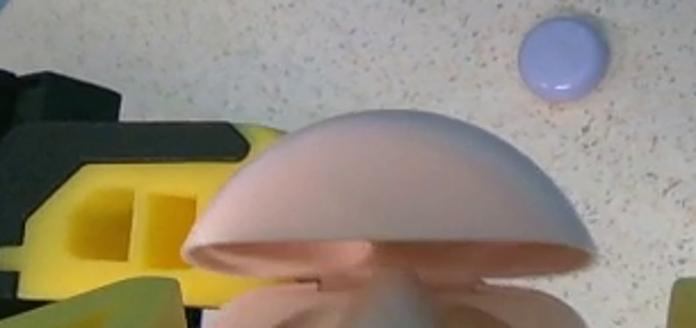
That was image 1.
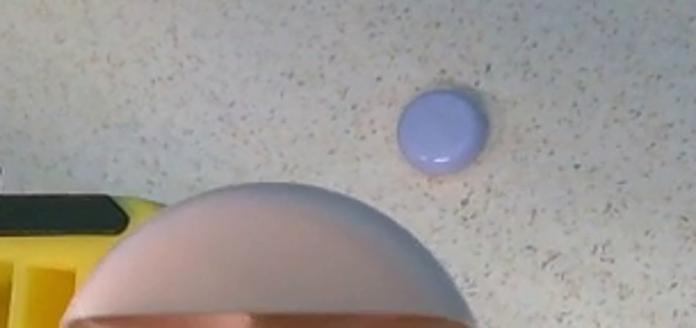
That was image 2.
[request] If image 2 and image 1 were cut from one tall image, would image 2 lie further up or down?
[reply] Up
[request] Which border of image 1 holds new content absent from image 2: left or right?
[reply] Left
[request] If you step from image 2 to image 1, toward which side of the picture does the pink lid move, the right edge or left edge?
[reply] Right edge
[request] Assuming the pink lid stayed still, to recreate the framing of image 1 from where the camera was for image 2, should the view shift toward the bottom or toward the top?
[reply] Toward the bottom
